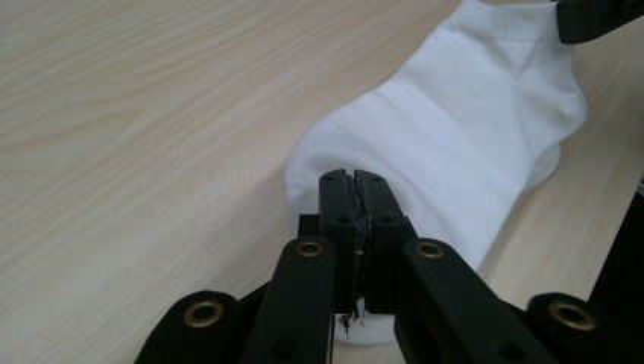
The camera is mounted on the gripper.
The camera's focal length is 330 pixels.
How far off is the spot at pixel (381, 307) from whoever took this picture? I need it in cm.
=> The spot at pixel (381, 307) sits about 7.9 cm away.
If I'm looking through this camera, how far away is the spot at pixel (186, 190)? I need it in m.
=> The camera is 0.165 m from the spot at pixel (186, 190).
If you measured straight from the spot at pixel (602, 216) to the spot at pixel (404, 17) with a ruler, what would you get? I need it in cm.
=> 19.4 cm
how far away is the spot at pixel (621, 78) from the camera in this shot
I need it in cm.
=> I'd estimate 25.9 cm.
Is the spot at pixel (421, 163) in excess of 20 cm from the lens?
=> No.
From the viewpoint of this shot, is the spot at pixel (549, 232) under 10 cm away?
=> No.
